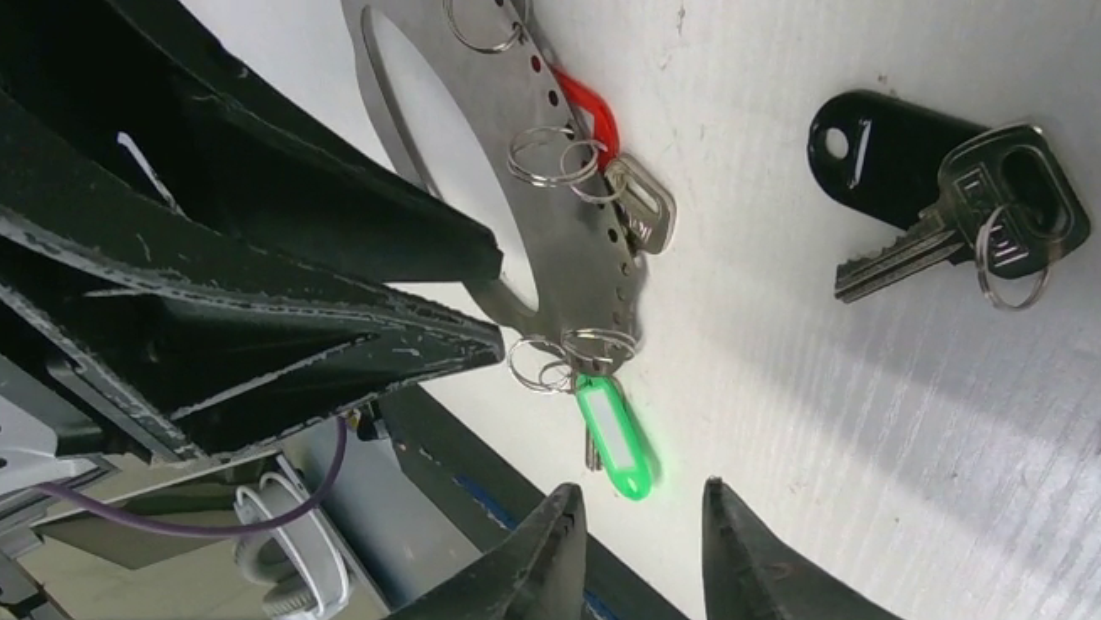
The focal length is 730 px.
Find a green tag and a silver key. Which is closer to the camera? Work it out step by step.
Green tag: at (615, 435), depth ≈ 25.3 cm
Silver key: at (1002, 174), depth ≈ 11.9 cm
Comparison: 11.9 < 25.3
Closer: silver key
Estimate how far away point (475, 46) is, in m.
0.212
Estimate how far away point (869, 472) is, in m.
0.181
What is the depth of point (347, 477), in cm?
68.1
